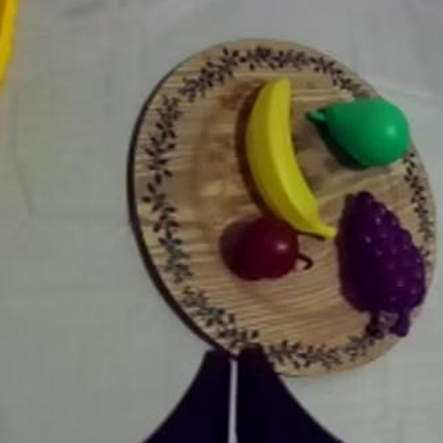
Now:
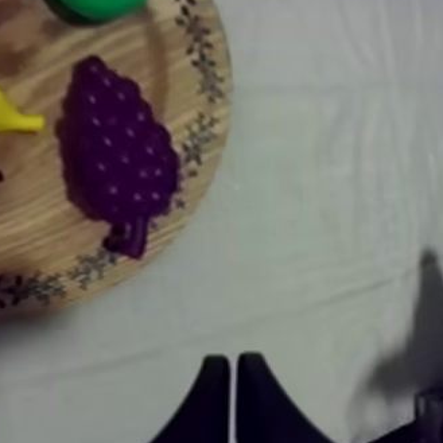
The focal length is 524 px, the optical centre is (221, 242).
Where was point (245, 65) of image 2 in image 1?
[437, 217]
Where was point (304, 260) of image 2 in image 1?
out of view
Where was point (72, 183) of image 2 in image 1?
[346, 282]
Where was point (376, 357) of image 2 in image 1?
out of view
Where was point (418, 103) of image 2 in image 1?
out of view
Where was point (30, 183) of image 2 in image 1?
[317, 277]
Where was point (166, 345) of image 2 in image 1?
[391, 414]
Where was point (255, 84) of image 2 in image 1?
out of view
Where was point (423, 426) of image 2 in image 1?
out of view
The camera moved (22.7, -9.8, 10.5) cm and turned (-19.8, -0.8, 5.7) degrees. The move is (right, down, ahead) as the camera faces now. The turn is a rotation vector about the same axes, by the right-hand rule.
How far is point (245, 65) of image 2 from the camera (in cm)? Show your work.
In image 1: (437, 217)
Lens distortion: too large to triangulate
Depth by eye ≈ 41.9 cm
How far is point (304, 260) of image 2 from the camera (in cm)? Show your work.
In image 1: out of view, so can't triangulate
Depth by eye ≈ 44.6 cm
